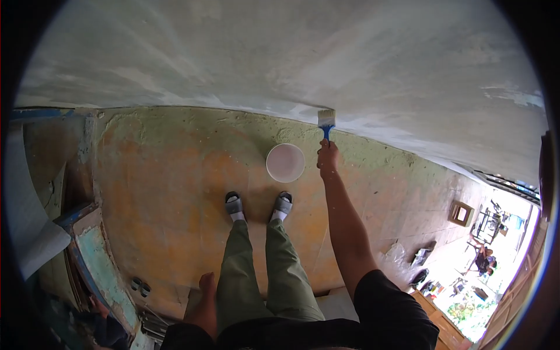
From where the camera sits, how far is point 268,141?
3.524ft

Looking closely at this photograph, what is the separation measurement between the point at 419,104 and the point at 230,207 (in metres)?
1.051

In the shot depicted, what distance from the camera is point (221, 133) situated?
100.6 centimetres

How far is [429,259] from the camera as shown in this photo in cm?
190.6

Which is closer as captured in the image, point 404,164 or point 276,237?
point 276,237

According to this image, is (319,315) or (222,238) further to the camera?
(222,238)

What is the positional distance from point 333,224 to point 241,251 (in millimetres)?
552

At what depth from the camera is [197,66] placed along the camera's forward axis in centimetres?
30.6

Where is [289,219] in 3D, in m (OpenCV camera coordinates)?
(0.067, 0.311, 1.251)

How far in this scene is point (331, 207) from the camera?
0.440m

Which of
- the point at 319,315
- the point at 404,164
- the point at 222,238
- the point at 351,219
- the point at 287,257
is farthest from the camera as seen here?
the point at 404,164

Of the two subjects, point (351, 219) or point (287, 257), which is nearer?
point (351, 219)

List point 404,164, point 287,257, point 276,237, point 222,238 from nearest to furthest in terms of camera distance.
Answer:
point 287,257
point 276,237
point 222,238
point 404,164

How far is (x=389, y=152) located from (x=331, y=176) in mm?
1086

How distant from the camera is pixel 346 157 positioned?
118.9 cm

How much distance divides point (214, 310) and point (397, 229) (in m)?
1.716

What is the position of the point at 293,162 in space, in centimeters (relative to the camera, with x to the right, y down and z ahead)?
(7.8, -8.1, 104.9)

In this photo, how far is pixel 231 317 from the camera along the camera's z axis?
1.446 feet

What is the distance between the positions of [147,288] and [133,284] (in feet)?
0.527

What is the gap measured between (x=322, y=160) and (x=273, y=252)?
1.878 ft

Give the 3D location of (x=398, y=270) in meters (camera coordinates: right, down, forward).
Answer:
(1.581, 1.255, 1.752)

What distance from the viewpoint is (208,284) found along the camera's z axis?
0.521 m

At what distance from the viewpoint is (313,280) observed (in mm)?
1321
